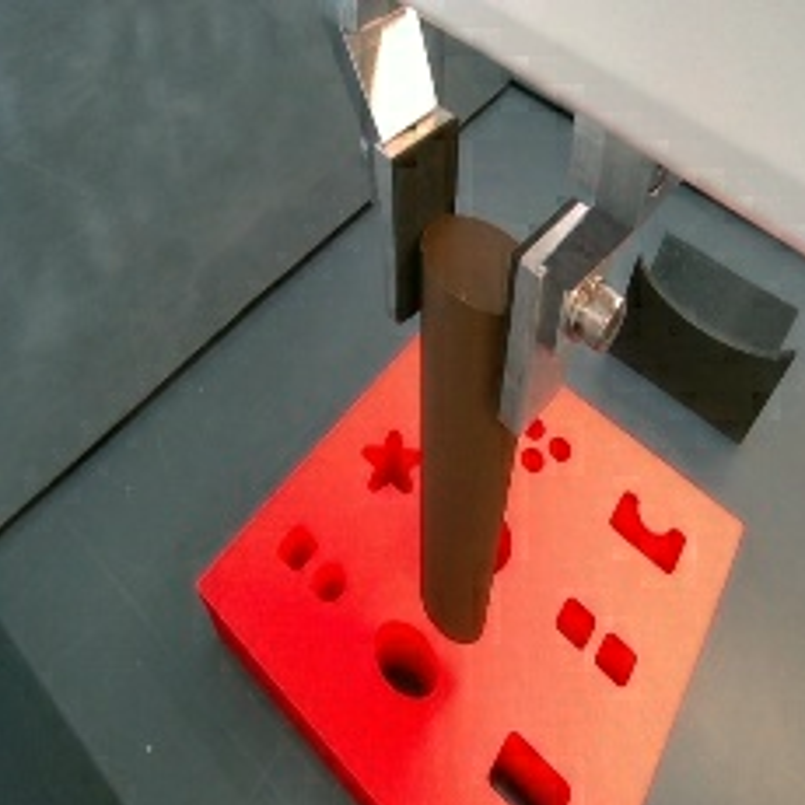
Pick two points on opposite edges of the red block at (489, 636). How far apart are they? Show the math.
True span ≈ 23.1 cm
Edges: (355, 789), (649, 455)
Span in the image = √((649 − 355)² + (789 − 455)²) = 445 px
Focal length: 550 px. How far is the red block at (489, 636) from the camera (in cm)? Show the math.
Distance from the camera = focal length × true span ÷ span in the image = 550 × 23.1 ÷ 445 = 28.6 cm
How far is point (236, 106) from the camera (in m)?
0.44
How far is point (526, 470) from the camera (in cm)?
34.2
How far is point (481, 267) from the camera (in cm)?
14.1
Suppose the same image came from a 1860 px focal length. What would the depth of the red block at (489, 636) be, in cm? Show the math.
Distance from the camera = focal length × true span ÷ span in the image = 1860 × 23.1 ÷ 445 = 96.6 cm
